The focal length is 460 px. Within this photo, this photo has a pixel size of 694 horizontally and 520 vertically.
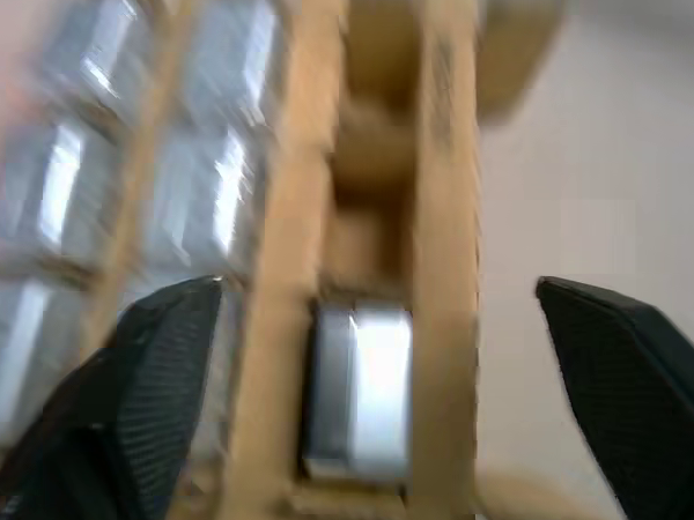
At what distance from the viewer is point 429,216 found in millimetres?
127

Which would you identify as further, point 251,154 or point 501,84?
point 501,84

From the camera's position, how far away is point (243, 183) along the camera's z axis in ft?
0.389

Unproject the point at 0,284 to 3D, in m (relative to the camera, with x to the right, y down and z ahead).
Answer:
(-0.086, 0.006, 0.112)

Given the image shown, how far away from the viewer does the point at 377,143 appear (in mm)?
135

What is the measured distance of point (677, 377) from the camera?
61mm

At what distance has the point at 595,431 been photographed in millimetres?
78

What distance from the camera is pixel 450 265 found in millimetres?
121

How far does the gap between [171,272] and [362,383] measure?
5.3 centimetres

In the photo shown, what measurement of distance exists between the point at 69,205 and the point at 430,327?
99mm

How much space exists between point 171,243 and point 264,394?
0.145 feet

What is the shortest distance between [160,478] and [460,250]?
0.285ft

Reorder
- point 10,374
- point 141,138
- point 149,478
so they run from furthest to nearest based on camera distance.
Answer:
point 141,138 > point 10,374 > point 149,478

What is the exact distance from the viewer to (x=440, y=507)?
3.96 inches

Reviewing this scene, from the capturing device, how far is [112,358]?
2.54 inches

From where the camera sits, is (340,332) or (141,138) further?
(141,138)

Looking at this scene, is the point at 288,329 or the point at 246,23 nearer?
the point at 288,329

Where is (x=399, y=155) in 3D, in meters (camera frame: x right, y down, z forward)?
(0.016, -0.031, 0.139)

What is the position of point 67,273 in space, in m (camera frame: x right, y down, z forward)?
(-0.072, 0.003, 0.116)

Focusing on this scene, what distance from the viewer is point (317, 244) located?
0.386 feet

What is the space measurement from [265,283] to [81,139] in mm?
67

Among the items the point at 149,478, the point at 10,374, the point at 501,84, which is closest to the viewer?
the point at 149,478

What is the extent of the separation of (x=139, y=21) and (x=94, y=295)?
8.7 centimetres
